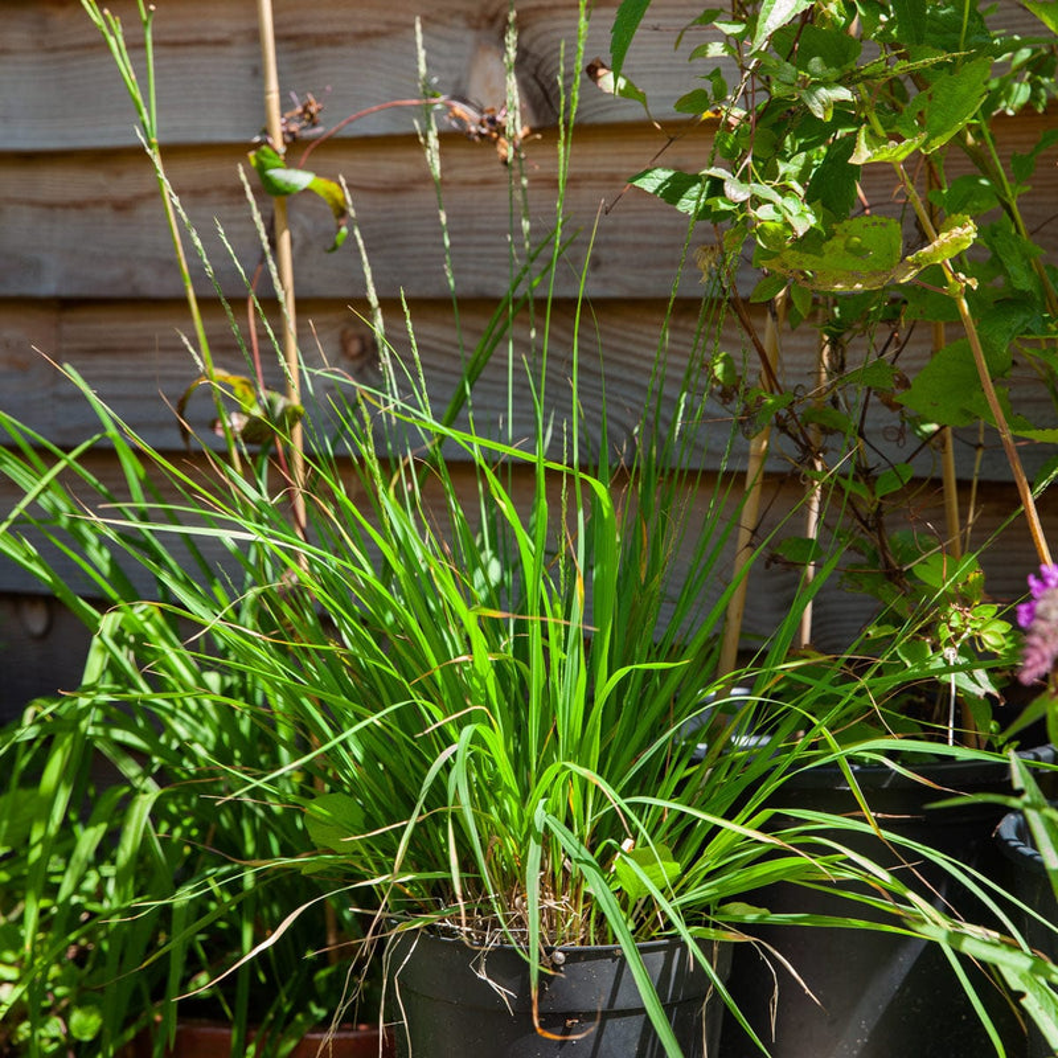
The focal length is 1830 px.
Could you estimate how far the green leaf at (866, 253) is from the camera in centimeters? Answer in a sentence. By my estimate, the green leaf at (866, 253) is 117cm from the camera.
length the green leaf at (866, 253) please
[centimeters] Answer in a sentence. At full length, the green leaf at (866, 253) measures close to 13cm.
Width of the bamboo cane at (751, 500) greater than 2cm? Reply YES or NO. NO
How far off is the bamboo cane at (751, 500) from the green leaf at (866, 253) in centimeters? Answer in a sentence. The actual distance between the green leaf at (866, 253) and the bamboo cane at (751, 500) is close to 27cm.
